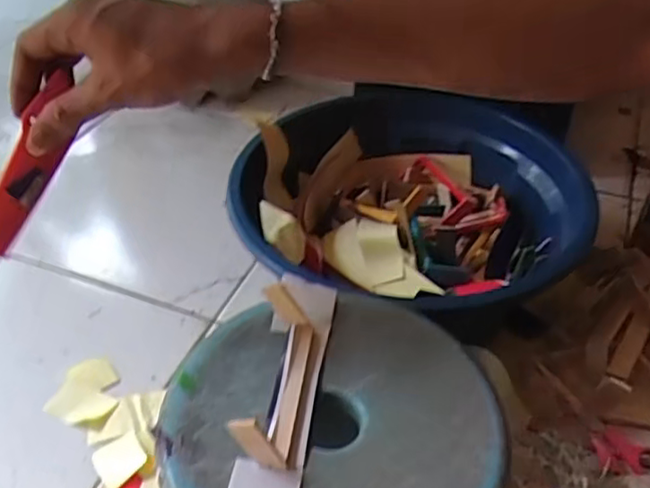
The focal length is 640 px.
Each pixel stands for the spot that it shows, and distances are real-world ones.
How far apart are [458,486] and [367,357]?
108 millimetres

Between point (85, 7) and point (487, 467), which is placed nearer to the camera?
point (85, 7)

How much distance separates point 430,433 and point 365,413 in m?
0.044

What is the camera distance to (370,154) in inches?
31.02

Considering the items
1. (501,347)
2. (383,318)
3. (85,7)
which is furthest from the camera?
(501,347)

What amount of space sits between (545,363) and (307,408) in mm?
288

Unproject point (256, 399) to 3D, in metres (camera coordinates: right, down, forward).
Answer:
(-0.047, 0.106, 0.435)

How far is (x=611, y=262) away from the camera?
0.674 metres

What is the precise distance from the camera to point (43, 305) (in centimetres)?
68.9

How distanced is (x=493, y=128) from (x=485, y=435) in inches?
15.18

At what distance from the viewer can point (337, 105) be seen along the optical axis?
691mm

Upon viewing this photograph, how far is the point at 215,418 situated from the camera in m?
0.417

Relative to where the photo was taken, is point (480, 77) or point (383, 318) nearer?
point (480, 77)

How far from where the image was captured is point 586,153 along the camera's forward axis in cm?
89.9

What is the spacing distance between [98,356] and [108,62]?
0.387 m

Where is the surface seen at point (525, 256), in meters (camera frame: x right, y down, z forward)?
(0.213, 0.013, 0.695)

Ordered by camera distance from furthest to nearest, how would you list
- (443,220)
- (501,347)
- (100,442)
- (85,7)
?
(443,220), (501,347), (100,442), (85,7)

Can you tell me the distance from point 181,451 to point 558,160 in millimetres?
436

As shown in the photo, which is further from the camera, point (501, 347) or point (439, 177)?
point (439, 177)

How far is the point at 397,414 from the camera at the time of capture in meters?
0.427

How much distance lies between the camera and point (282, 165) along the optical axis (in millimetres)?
707

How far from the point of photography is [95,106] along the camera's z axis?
1.209 ft

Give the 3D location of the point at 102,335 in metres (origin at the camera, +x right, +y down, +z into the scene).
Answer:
(-0.237, 0.097, 0.670)
